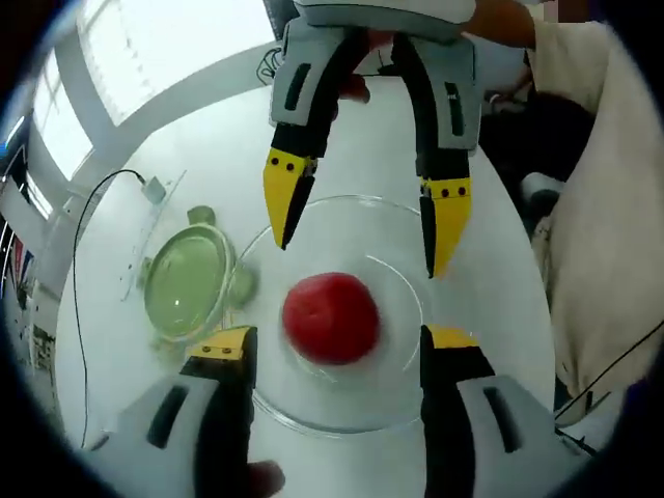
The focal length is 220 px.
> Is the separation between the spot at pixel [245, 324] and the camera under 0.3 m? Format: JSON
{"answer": true}
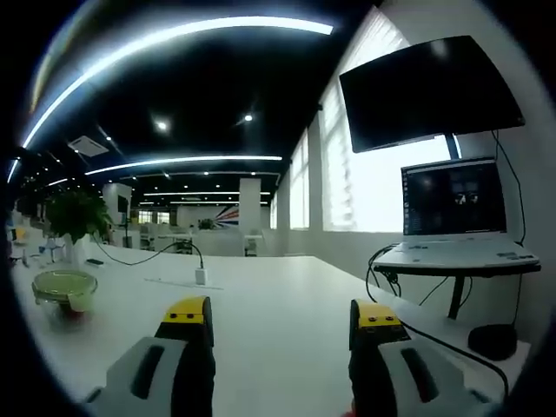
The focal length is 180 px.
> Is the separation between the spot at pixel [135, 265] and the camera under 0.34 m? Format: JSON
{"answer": false}
